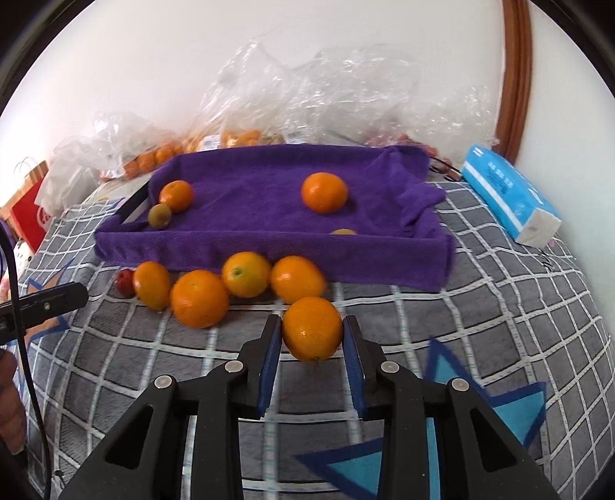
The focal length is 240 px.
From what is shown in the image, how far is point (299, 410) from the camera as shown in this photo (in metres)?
0.11

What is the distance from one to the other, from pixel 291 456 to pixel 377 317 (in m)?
0.10

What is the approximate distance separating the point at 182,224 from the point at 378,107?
0.989ft

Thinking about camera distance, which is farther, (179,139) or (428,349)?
(179,139)

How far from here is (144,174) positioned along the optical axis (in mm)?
359

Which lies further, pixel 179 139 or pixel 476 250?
pixel 179 139

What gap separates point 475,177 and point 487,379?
0.908ft

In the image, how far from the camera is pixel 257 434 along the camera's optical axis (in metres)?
0.10

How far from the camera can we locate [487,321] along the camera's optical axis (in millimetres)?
134

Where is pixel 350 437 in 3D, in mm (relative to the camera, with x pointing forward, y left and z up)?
(95, -19, -89)

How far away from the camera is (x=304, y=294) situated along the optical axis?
0.487 feet

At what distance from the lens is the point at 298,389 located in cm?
11.7

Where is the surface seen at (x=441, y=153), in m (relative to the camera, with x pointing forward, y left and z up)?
(0.346, -0.232, 0.195)

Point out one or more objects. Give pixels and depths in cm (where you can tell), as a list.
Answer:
- purple towel (269, 254): 16.1 cm
- red paper bag (29, 215)
- blue tissue pack (509, 200): 20.1 cm
- greenish fruit (160, 215): 20.7 cm
- small red fruit (125, 283): 15.2 cm

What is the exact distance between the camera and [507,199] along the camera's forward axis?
0.21 meters

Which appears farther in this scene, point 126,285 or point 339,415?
point 126,285

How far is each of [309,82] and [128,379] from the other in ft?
1.40

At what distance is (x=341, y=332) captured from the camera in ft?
0.36
